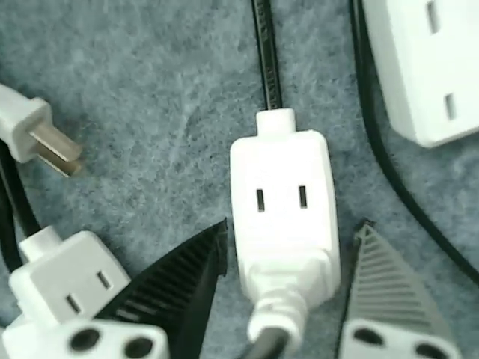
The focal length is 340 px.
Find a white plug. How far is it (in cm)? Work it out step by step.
Pixel: (283, 203)
Edge pixels: (235, 234), (336, 225)
Size in pixels = √((336 − 235)² + (234 − 225)²) = 101 px
Physical size ≈ 2.9 cm
Depth = focal length × physical size / size in pixels = 340 × 2.9 / 101 = 9.8 cm
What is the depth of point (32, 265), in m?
0.106
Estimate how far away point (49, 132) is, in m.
0.102
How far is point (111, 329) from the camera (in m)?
0.076
